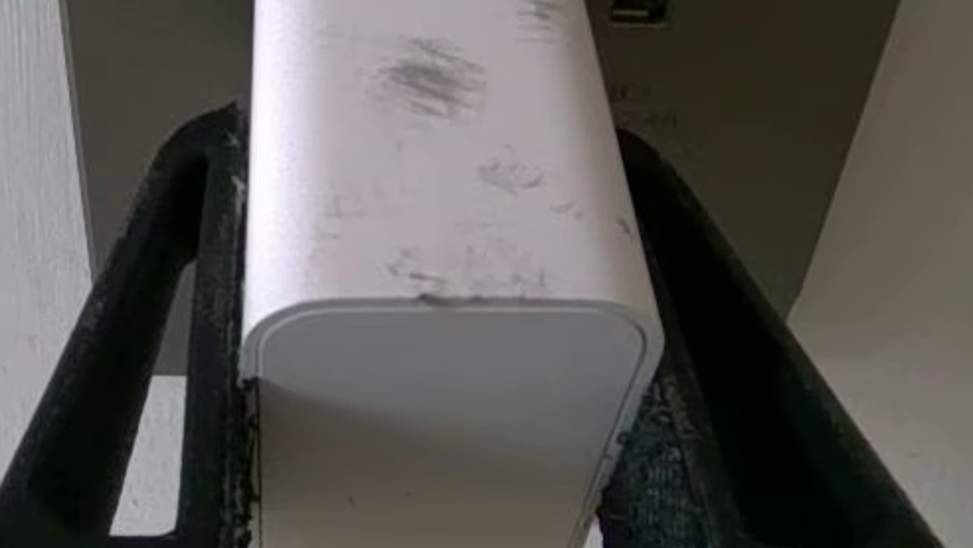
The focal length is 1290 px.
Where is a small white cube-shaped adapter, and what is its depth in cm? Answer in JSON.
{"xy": [449, 303], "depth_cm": 9.3}
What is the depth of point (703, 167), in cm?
15.5
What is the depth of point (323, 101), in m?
0.105
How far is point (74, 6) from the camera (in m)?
0.143
